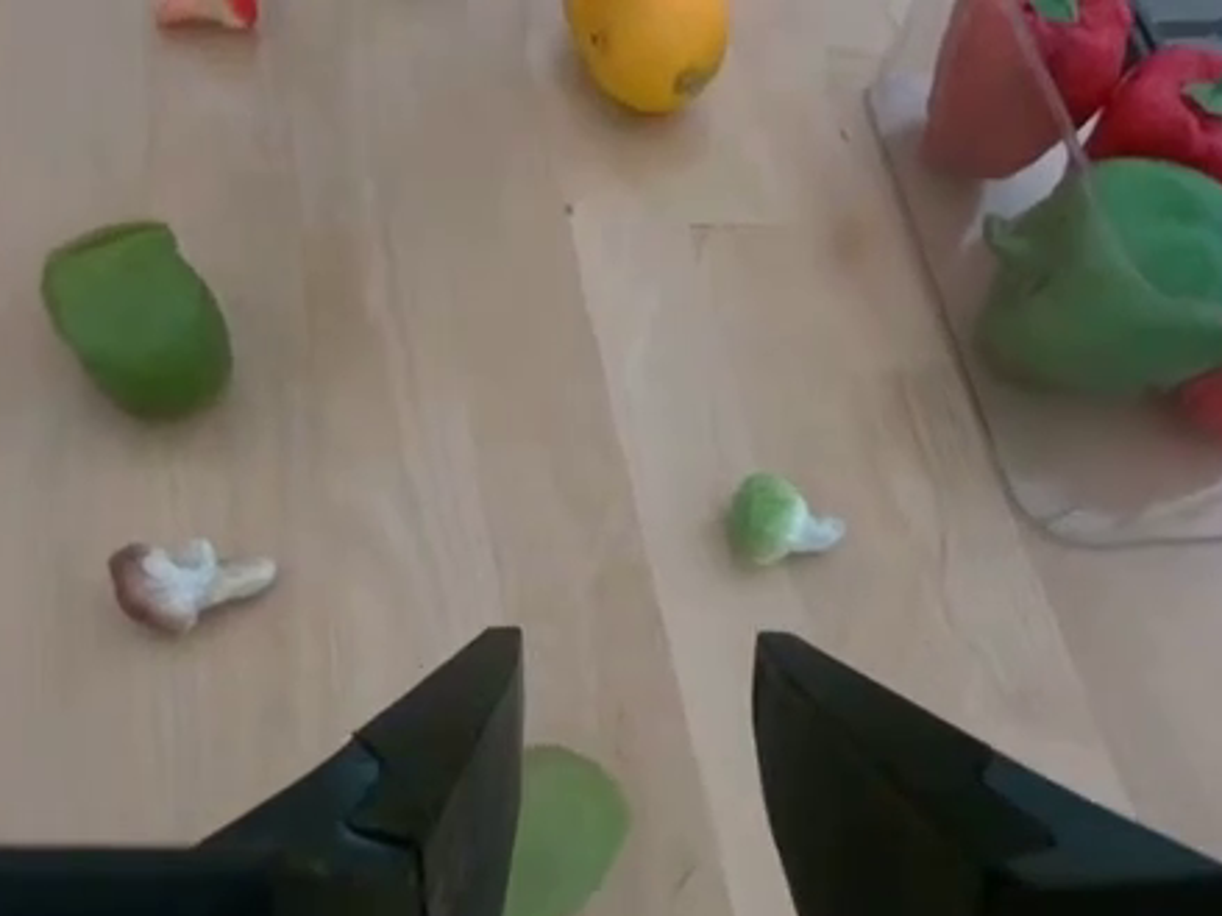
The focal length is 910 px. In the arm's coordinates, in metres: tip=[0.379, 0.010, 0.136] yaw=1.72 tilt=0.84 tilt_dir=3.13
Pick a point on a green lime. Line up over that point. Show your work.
Green lime: at (555, 833)
Spot straight below the gripper: (506, 824)
Offset right in the picture: about 0.006 m
Offset up in the picture: about -0.006 m
Picture right, in the arm's axes = (cos(yaw), sin(yaw)) = (cos(1.72), sin(1.72)) = (-0.149, 0.989)
Picture up, in the arm's axes = (-sin(yaw), cos(yaw)) = (-0.989, -0.149)
Move = offset right * picture right + offset up * picture up = 0.006 * (-0.149, 0.989) + (-0.006) * (-0.989, -0.149) = (0.005, 0.007) m
New position = tip + move = (0.379, 0.010) + (0.005, 0.007) = (0.384, 0.017) m
Length of the move = sqrt(0.005^2 + 0.007^2) = 0.009 m
Lined up before moving (within 0.02 m)? 0.009 < 0.02, so yes
